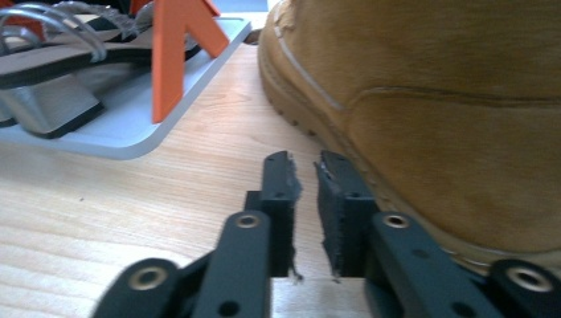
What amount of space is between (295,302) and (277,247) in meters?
0.073

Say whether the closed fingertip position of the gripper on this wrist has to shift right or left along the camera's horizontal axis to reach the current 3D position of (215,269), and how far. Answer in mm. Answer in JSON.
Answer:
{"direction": "left", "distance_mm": 21}

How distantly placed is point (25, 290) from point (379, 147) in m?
0.191

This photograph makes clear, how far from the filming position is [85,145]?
217 mm

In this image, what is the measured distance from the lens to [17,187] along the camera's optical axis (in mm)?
204

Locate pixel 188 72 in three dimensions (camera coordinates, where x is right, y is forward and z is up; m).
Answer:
(-0.089, 0.281, 0.084)

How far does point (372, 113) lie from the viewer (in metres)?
0.107

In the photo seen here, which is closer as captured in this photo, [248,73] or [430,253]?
[430,253]

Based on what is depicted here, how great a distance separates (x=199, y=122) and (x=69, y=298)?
0.144 meters

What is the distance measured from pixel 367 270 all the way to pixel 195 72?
25.4cm

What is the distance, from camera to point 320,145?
20.8 centimetres

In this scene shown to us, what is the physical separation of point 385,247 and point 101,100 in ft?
0.937

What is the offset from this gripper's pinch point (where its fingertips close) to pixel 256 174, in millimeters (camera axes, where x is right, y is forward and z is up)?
(-25, 81, -4)

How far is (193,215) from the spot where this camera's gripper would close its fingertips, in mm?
92

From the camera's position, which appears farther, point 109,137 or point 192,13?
point 192,13

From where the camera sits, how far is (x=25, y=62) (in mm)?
201

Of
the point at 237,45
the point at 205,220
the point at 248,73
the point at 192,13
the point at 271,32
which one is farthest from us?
the point at 237,45

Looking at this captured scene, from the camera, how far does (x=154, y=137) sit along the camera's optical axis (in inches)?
8.55

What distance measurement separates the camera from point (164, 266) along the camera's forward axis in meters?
0.059

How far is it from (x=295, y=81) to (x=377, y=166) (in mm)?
87

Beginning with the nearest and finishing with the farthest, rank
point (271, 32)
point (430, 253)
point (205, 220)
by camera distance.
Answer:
point (430, 253)
point (205, 220)
point (271, 32)

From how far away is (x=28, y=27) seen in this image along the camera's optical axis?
0.231 m

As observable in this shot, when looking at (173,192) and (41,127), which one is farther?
(41,127)

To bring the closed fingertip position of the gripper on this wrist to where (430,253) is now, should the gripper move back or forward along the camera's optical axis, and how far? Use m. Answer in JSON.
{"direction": "back", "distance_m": 0.054}

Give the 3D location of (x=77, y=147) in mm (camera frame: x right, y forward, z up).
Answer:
(-157, 221, 8)

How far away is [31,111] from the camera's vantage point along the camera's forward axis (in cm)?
20.7

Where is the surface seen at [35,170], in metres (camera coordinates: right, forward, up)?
(-0.185, 0.216, -0.009)
